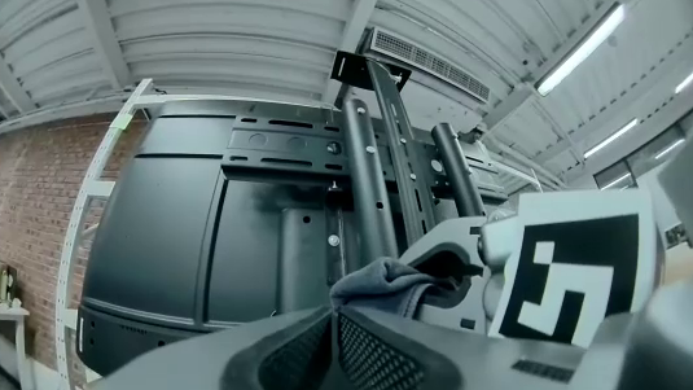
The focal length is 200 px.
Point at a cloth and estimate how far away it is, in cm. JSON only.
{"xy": [389, 285], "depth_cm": 14.1}
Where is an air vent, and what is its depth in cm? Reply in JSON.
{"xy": [389, 43], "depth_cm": 110.3}
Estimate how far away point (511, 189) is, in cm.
147.9
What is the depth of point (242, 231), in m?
0.320
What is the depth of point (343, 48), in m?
1.212
